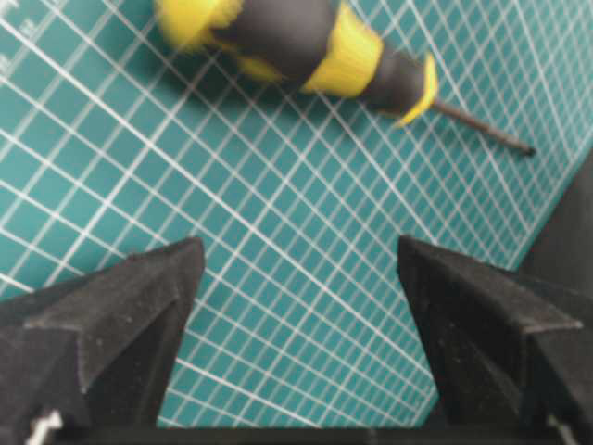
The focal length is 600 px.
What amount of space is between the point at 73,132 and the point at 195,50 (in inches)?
1.42

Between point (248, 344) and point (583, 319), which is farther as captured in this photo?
point (248, 344)

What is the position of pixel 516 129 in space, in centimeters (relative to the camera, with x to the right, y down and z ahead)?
(10.1, -4.6, 27.2)

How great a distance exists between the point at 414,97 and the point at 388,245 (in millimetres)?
82

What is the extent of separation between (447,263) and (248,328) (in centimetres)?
10.8

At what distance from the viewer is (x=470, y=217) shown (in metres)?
0.277

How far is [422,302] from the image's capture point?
0.140m

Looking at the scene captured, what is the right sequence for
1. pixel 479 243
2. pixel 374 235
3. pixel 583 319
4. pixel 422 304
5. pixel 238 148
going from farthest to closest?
pixel 479 243 > pixel 374 235 > pixel 238 148 > pixel 422 304 > pixel 583 319

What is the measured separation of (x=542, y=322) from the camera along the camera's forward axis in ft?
0.269

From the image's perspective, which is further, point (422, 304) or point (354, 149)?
point (354, 149)

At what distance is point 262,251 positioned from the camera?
0.200 meters

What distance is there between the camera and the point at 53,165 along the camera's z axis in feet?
0.474

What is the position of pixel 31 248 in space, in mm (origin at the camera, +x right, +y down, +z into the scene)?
(-65, 4, 149)

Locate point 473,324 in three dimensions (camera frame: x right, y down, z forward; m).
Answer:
(0.030, 0.016, 0.101)

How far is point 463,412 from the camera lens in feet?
0.410

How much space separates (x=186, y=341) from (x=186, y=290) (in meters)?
0.058

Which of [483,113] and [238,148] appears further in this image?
[483,113]

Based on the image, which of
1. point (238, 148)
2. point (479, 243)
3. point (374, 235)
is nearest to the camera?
point (238, 148)

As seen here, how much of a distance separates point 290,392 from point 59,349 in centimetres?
17.8

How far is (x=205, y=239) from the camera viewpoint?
183 millimetres

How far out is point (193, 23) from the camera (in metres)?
0.127

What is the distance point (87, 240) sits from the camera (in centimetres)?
15.8

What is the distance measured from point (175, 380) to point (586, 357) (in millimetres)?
150
